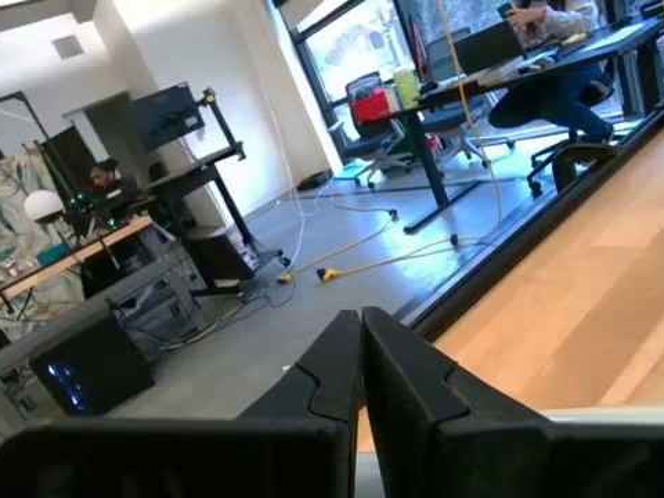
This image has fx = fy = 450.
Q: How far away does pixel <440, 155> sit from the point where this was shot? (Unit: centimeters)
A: roughly 385.4 centimeters
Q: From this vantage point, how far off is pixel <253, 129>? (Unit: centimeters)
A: roughly 438.5 centimeters
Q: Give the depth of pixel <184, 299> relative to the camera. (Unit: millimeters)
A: roughly 2691 millimeters
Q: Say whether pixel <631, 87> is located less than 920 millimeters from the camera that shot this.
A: no
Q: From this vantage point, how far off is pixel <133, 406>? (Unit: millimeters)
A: roughly 2216 millimeters
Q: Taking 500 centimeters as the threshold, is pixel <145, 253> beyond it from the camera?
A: no
